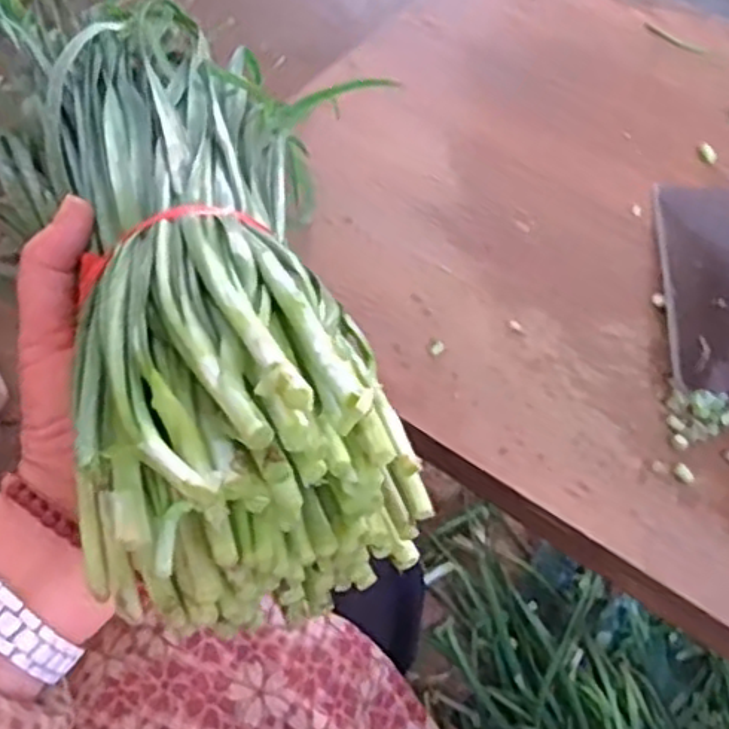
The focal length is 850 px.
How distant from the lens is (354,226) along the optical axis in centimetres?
58.0

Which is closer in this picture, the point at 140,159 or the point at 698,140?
the point at 140,159

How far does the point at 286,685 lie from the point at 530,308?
0.888ft

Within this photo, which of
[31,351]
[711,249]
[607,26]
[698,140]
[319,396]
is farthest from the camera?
[607,26]

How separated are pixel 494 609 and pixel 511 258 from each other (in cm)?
37.9

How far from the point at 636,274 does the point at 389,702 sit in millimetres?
303

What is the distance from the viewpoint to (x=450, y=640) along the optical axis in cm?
79.0

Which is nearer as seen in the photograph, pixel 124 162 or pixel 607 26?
pixel 124 162

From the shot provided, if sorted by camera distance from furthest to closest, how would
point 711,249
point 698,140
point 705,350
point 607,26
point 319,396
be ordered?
point 607,26
point 698,140
point 711,249
point 705,350
point 319,396

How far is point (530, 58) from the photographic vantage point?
0.664m

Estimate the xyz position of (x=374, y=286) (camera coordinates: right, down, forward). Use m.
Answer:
(0.007, -0.051, 0.554)

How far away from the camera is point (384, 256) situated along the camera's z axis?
567mm

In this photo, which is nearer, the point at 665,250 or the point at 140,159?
the point at 140,159

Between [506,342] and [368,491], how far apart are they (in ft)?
0.990

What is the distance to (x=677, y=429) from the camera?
484 millimetres

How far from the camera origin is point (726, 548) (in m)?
0.446

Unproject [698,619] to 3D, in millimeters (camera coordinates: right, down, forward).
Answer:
(179, 136, 447)

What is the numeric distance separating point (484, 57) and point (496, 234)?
0.178m

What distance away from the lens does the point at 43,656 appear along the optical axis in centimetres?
29.1

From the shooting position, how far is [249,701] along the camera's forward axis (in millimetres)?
396

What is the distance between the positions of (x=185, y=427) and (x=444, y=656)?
634mm

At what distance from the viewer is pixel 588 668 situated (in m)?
0.750

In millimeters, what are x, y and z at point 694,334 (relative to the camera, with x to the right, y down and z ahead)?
(201, -19, 505)
